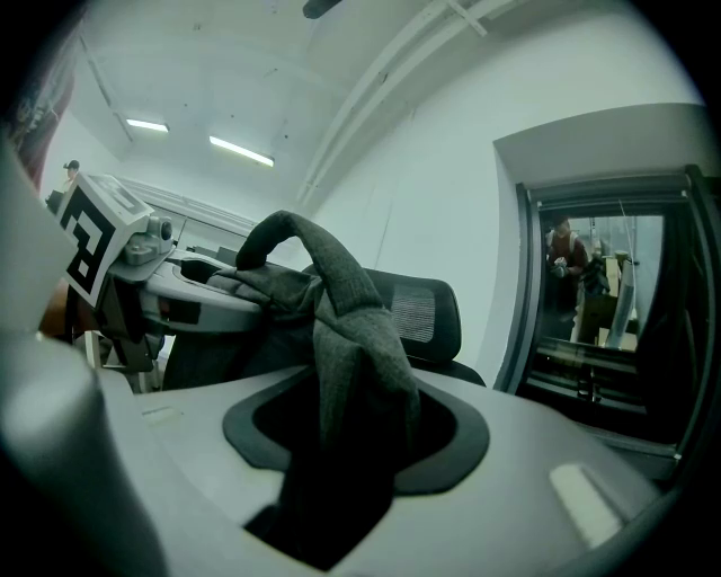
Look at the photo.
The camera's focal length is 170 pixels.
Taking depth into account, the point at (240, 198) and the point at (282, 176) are 0.98 meters apart.
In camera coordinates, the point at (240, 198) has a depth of 2.81 meters.
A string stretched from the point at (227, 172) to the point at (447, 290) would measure 4.05 meters.
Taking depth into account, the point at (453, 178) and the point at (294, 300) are 0.69 meters apart.
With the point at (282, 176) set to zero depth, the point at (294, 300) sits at -2.67 meters.
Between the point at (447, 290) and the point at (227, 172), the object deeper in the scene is the point at (227, 172).
